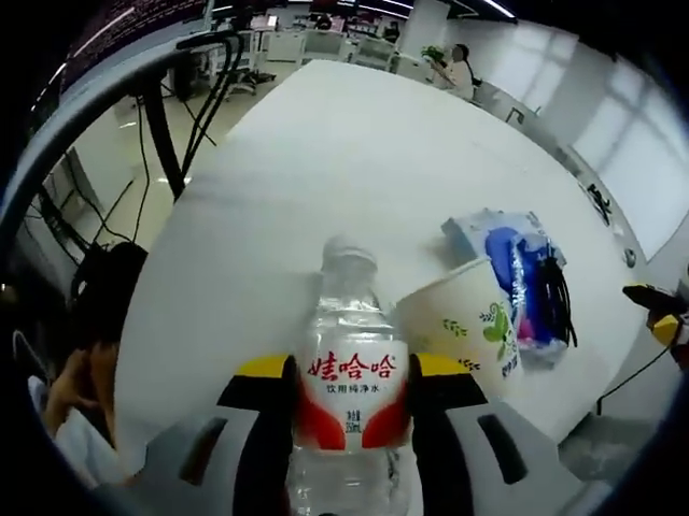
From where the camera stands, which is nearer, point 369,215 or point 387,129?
point 369,215

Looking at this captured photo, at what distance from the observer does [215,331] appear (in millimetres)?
124

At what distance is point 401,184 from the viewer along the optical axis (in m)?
0.246

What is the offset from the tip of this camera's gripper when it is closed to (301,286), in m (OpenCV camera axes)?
(-0.033, -0.031, 0.032)

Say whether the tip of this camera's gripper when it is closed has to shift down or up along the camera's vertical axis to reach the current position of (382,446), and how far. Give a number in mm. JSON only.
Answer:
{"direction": "down", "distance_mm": 25}

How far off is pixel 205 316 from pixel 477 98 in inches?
131.77

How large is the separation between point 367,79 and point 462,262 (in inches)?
26.82

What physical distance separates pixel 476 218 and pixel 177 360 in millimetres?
302

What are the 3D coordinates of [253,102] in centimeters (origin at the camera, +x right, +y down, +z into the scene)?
(-111.6, -175.9, 195.8)

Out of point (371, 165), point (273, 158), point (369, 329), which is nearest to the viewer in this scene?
point (369, 329)

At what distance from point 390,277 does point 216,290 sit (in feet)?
0.426

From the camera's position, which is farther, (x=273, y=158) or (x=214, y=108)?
(x=273, y=158)

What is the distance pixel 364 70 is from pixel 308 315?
0.919 m

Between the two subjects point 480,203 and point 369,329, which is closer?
point 369,329

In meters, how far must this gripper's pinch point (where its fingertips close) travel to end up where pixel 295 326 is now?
0.038

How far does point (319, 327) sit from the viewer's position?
93 millimetres

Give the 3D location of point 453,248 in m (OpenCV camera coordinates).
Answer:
(0.096, -0.009, 0.201)

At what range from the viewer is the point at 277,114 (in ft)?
0.965

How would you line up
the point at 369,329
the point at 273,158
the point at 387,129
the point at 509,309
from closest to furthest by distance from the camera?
the point at 369,329
the point at 509,309
the point at 273,158
the point at 387,129

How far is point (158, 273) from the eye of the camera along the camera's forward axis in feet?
0.432

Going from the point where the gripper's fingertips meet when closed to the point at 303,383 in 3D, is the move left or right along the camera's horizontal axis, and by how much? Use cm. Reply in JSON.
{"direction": "left", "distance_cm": 1.8}

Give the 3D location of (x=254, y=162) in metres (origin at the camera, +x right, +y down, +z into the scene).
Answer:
(-0.107, -0.104, 0.218)

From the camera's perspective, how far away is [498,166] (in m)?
0.386

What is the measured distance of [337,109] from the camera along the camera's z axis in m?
0.341

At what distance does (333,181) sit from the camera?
0.223m

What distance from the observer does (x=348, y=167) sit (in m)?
0.243

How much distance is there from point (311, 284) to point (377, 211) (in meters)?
0.098
